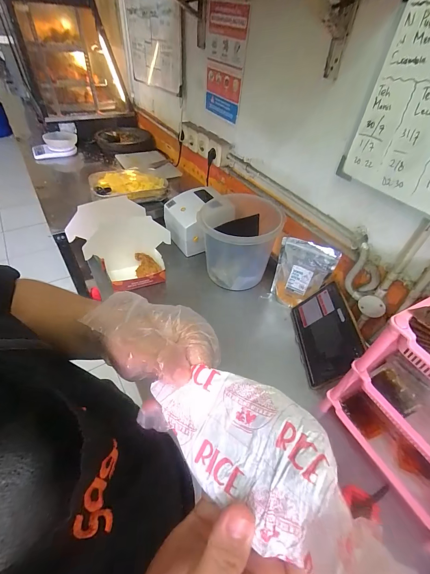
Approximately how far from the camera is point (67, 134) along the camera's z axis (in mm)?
1333

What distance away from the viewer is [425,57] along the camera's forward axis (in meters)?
0.435

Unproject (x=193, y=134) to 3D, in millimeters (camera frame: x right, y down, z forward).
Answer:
(-84, -589, 1026)

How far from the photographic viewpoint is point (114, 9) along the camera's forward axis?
1.285m

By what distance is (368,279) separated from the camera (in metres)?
0.676

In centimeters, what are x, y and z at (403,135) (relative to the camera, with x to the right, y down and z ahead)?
(35.3, -28.2, 49.6)

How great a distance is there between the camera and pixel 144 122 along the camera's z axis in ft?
4.705

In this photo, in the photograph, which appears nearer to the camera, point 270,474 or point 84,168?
point 270,474

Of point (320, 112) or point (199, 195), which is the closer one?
point (320, 112)

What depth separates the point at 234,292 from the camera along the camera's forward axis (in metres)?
0.897

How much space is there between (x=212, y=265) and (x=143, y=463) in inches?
26.15

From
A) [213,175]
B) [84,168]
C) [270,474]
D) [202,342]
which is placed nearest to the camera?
[270,474]

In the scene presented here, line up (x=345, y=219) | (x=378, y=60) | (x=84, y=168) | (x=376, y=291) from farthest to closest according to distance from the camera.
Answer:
1. (x=84, y=168)
2. (x=345, y=219)
3. (x=376, y=291)
4. (x=378, y=60)

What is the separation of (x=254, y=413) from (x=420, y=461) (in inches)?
24.09

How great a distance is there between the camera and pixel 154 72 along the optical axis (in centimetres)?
118.7

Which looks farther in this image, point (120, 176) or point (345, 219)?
point (120, 176)

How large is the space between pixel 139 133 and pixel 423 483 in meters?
1.745

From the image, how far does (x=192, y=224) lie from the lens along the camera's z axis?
35.38 inches

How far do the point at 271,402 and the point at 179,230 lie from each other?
829 millimetres

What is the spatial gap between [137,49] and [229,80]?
72.0 centimetres

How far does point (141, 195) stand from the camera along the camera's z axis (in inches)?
39.86

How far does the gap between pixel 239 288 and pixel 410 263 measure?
464mm

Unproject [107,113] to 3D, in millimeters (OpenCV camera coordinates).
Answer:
(-590, -951, 1455)
